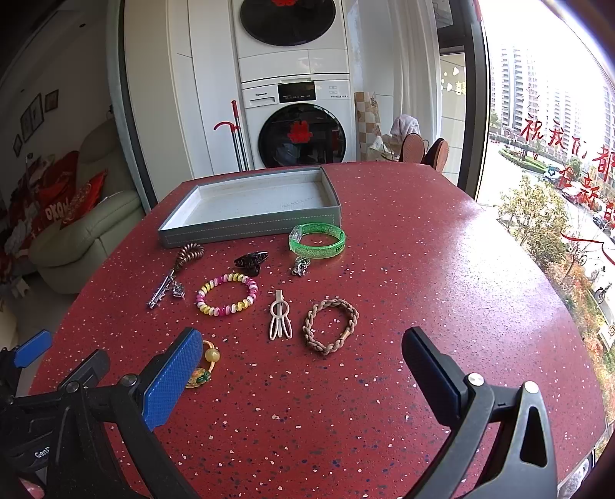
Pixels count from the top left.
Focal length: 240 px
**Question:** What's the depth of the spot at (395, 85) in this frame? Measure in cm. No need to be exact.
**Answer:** The camera is 98 centimeters from the spot at (395, 85).

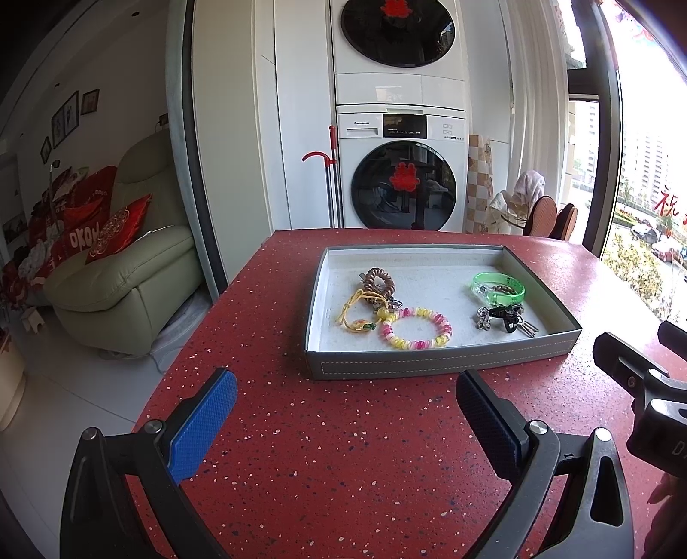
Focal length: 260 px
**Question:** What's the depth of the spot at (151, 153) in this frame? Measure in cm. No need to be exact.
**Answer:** The camera is 98 centimeters from the spot at (151, 153).

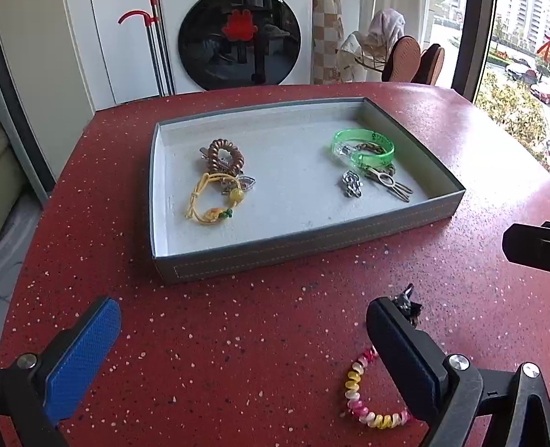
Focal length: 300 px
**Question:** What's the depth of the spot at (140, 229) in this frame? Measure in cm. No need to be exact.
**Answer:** The camera is 26 centimeters from the spot at (140, 229).

